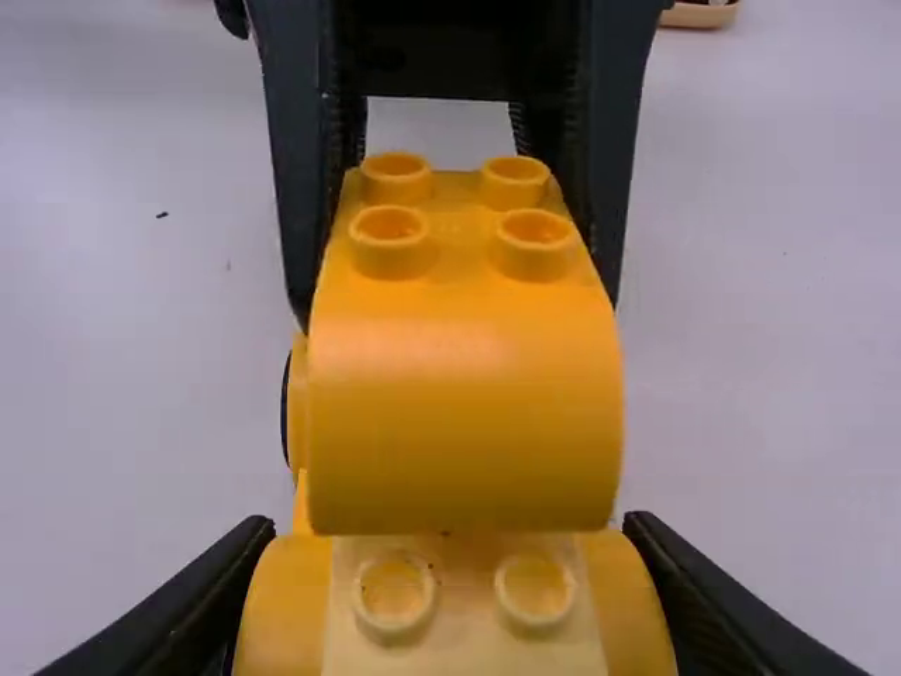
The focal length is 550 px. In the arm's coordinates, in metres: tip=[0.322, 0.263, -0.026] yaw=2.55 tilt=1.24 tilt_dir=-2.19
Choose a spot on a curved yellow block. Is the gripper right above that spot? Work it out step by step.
Curved yellow block: at (627, 604)
Going straight down, the gripper lands at: (456, 547)
Error right in the image ≈ 0.021 m
Error up in the image ≈ -0.016 m
Image right, in the arm's axes = (cos(yaw), sin(yaw)) = (cos(2.55), sin(2.55)) = (-0.830, 0.558)
Image up, in the arm's axes = (-sin(yaw), cos(yaw)) = (-0.558, -0.830)
Move = error right · image right + error up · image up = 0.021 · (-0.830, 0.558) + (-0.016) · (-0.558, -0.830) = (-0.009, 0.025) m
Goal = tip + move = (0.322, 0.263) + (-0.009, 0.025) = (0.313, 0.288) m
Length of the move = √((-0.009)² + 0.025²) = 0.027 m
Lined up (within 0.02 m)? 0.027 ≥ 0.02, so no
